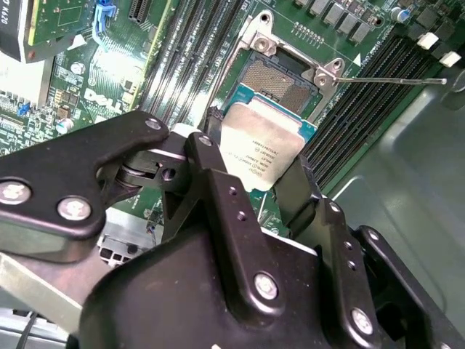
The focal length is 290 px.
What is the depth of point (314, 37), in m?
0.177
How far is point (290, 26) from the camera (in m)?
0.174
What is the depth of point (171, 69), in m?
0.185
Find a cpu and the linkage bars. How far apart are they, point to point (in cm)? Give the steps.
Cpu: pixel (263, 149), depth: about 14.5 cm
Linkage bars: pixel (51, 190), depth: about 6.1 cm
Difference in the image plane: about 5.7 cm
Depth difference = 14.5 - 6.1 = 8.4 cm
Straight-line distance = sqrt(difference in the image plane^2 + depth difference^2) = sqrt(5.7^2 + 8.4^2) = 10.2 cm
